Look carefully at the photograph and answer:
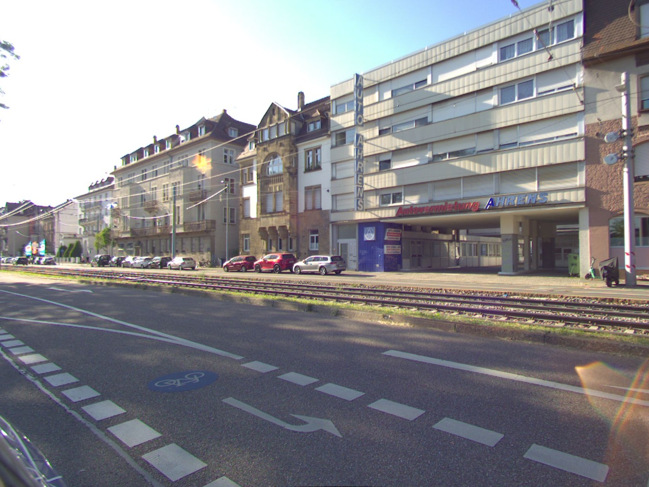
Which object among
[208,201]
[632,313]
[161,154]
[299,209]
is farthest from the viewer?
[161,154]

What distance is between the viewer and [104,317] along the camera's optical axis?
923cm

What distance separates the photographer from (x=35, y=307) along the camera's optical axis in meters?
11.1

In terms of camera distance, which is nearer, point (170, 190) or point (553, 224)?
point (553, 224)

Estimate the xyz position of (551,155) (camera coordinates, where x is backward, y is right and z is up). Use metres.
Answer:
(-23.16, 13.30, 5.00)

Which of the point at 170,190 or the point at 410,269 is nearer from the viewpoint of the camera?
the point at 410,269

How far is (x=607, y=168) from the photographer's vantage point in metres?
21.2

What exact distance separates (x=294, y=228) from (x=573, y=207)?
23.5m

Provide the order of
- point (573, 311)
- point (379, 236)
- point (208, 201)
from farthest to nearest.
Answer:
point (208, 201) > point (379, 236) > point (573, 311)

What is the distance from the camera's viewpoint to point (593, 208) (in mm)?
21733

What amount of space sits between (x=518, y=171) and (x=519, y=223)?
13.0 feet

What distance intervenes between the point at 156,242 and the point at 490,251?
151ft

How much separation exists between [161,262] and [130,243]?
2145 centimetres

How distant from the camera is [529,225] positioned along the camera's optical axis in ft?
96.0

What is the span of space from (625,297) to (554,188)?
11.8 m

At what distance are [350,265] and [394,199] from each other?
652 centimetres

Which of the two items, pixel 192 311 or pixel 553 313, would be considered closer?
pixel 192 311

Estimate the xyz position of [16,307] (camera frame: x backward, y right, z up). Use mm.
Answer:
(-11410, -8392, -1678)

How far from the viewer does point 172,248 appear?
1927 inches

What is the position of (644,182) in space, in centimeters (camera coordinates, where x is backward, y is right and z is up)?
(-2016, 1653, 308)

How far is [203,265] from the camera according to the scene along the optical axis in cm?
4967

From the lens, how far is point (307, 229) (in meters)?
37.8

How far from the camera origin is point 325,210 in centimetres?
3612
